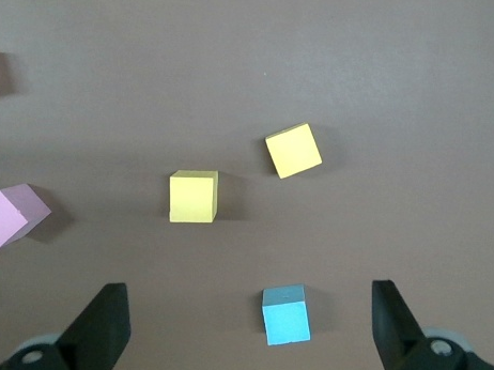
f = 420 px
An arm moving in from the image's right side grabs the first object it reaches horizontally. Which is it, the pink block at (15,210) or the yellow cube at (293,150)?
The yellow cube.
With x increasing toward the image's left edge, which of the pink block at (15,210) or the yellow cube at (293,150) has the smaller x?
The yellow cube.
